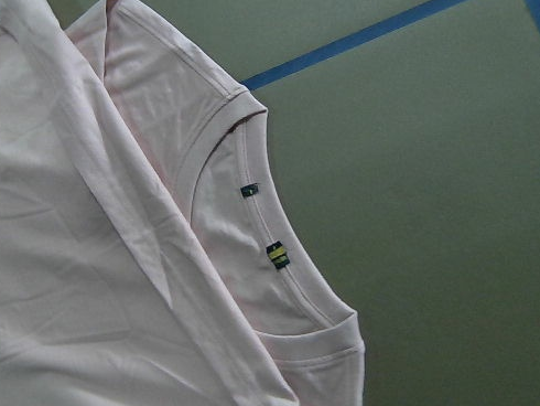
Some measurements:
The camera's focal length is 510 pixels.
The distance from the camera to the collar at column 271, row 199 is 14in.
The distance from the camera to the spot at pixel column 347, row 199 is 14in.
The distance from the camera to the spot at pixel column 483, row 92 is 13in.
The distance from the camera to the spot at pixel column 444, row 188 is 13in.
The distance from the camera to the spot at pixel column 72, row 277 is 15in.
The distance from the camera to the spot at pixel column 339, row 318 is 13in.
Measured from the camera, the spot at pixel column 451, row 105 is 13in away.
